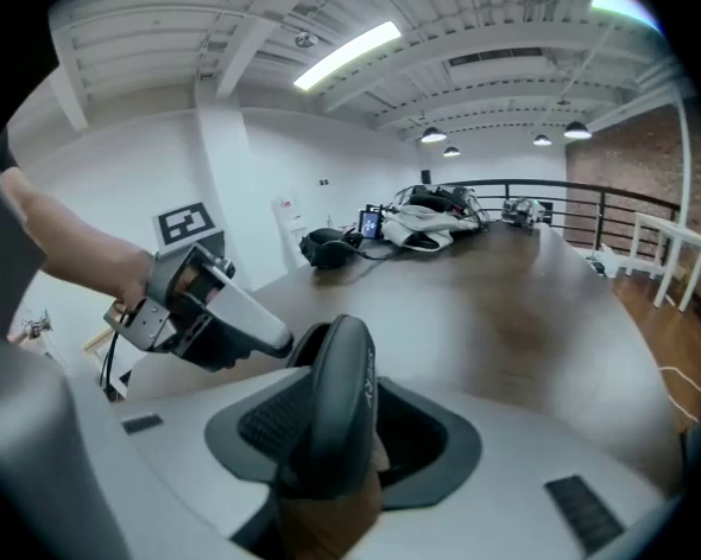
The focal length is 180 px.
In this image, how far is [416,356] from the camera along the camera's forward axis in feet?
0.61

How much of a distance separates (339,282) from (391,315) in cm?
17.9

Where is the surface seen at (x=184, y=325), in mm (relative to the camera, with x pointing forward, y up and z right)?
(139, -47, -169)

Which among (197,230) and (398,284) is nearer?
(197,230)

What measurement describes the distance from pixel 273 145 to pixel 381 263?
2.70 metres

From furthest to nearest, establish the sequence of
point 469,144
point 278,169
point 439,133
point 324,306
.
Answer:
point 469,144, point 439,133, point 278,169, point 324,306

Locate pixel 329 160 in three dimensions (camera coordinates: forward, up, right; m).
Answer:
(2.762, 2.076, -0.345)

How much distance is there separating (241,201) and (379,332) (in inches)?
87.26

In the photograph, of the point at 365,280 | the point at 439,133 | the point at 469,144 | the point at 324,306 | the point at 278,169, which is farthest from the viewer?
the point at 469,144

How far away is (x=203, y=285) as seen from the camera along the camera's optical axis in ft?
0.41

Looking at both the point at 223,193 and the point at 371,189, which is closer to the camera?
the point at 223,193

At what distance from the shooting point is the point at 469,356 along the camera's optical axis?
16.5 cm

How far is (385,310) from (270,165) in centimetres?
269.5

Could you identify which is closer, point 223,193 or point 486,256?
point 486,256

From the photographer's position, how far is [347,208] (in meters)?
3.23

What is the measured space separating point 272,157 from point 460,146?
4719 millimetres

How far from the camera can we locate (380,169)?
148.25 inches

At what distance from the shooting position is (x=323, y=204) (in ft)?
9.39

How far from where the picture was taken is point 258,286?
207.8cm

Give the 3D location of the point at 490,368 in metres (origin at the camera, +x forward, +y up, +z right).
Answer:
(0.144, -0.088, 0.142)

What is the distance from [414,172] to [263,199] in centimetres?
475.5

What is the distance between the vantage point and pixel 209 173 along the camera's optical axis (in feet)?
4.76

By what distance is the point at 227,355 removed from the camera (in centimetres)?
15.2
